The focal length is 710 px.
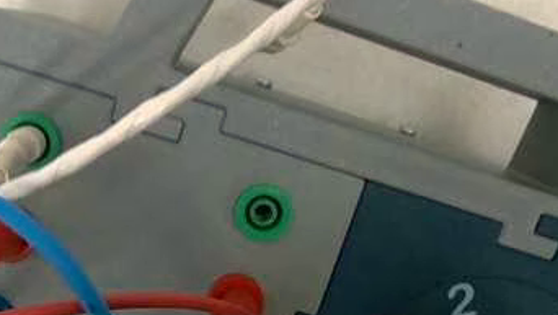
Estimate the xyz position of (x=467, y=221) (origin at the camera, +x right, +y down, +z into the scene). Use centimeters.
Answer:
(4.7, 1.6, 17.7)

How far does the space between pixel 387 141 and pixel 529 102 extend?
0.115 m

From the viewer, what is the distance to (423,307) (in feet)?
0.590

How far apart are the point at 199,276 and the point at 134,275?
1.6 centimetres

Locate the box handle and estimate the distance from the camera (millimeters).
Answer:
[425,12], 168 millimeters

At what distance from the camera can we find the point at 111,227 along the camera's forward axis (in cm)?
16.9

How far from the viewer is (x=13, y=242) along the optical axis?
0.159 m

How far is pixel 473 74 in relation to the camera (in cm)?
17.7

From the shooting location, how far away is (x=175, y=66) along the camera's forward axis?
16.7 cm

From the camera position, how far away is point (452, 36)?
169 mm

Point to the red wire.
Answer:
(66, 307)

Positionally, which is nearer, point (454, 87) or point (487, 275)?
point (487, 275)

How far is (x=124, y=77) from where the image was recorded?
16.4cm

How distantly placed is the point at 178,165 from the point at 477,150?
0.138 metres

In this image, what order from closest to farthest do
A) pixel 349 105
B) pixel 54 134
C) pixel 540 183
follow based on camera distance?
1. pixel 54 134
2. pixel 540 183
3. pixel 349 105

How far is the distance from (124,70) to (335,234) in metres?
0.063

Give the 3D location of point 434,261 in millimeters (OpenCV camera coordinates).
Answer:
(39, 27, 178)

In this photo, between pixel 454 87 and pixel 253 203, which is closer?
pixel 253 203

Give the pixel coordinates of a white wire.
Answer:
(180, 93)

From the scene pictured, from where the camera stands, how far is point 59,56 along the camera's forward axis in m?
0.161
